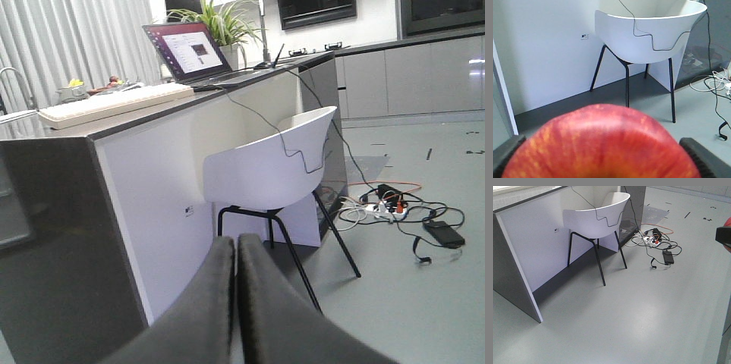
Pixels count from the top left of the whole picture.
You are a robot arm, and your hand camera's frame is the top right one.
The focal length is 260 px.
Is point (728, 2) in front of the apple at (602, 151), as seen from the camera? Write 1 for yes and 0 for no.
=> 0
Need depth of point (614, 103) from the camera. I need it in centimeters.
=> Maybe 187.7 cm.
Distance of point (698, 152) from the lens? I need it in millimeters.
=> 100 mm or so.
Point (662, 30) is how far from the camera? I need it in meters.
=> It's roughly 1.267 m from the lens.
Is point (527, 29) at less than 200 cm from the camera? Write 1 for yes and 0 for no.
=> 1
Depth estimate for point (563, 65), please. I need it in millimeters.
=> Depth: 1693 mm.
